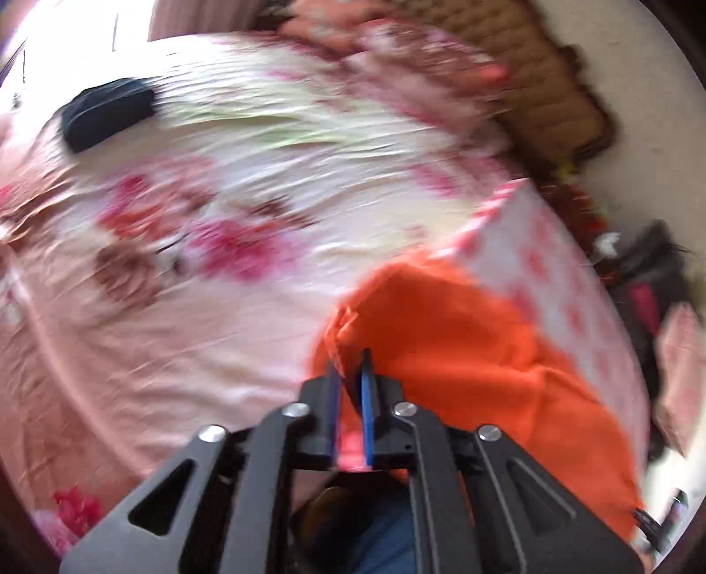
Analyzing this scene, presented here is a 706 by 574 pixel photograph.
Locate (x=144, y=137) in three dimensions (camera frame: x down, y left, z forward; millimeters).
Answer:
(-287, 384, 336)

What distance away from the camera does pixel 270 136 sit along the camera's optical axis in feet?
1.494

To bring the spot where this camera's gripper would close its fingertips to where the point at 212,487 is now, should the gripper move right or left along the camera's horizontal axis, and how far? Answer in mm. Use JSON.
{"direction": "left", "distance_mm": 32}

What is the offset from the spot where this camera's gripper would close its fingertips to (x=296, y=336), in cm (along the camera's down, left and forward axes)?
(1.6, 6.1, 16.7)

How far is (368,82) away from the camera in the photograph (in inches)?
36.05

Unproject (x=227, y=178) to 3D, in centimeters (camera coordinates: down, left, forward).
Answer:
(-17.3, 19.0, 36.4)

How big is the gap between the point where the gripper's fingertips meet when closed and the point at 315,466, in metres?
0.070

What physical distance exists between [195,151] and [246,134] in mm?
113

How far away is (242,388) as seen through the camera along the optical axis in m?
0.245

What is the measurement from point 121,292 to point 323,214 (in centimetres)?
30.6

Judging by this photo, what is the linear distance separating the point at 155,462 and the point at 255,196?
36.4 centimetres

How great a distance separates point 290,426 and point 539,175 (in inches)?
62.15

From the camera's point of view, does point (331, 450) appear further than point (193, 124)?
No

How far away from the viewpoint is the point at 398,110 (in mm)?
821

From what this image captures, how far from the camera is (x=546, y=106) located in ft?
2.938

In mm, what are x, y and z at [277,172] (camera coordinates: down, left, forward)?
(-197, 122, 412)

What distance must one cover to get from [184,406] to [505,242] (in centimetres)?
43.6

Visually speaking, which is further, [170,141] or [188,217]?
[170,141]

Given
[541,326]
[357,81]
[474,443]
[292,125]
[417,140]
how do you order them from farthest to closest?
[357,81]
[417,140]
[292,125]
[541,326]
[474,443]

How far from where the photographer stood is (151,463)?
166 mm

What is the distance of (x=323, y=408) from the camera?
79mm

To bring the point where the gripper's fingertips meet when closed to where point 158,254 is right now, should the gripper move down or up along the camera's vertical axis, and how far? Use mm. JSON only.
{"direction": "up", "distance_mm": 79}

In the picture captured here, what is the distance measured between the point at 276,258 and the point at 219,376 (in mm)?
163

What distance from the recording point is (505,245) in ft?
1.088

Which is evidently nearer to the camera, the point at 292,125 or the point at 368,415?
the point at 368,415

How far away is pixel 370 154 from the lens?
21.55 inches

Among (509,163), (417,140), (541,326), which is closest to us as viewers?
(541,326)
